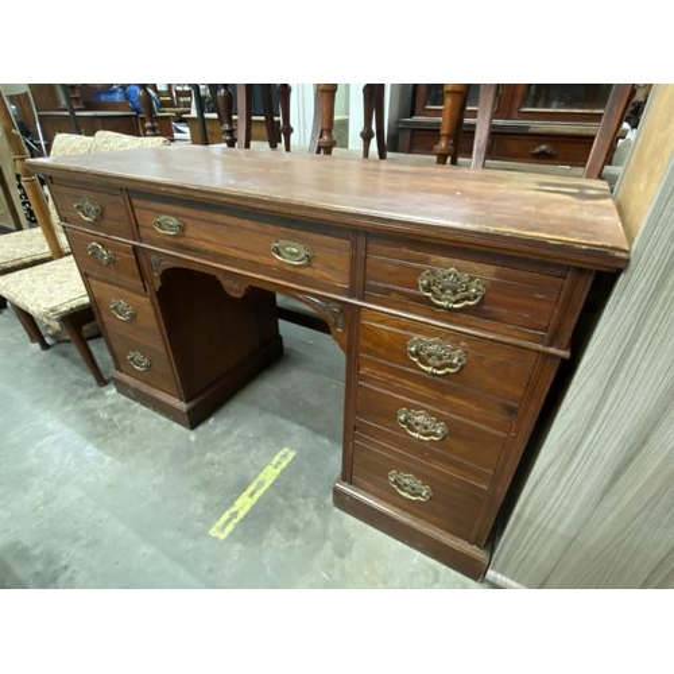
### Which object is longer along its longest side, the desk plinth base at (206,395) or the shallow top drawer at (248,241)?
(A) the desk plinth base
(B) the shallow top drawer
(A) the desk plinth base

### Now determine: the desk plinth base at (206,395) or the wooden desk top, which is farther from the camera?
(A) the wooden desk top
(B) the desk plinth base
(B) the desk plinth base

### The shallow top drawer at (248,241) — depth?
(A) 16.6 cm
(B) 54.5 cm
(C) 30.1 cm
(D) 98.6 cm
(D) 98.6 cm

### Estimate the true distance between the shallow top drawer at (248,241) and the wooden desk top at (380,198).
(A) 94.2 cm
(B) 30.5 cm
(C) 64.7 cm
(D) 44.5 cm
(B) 30.5 cm

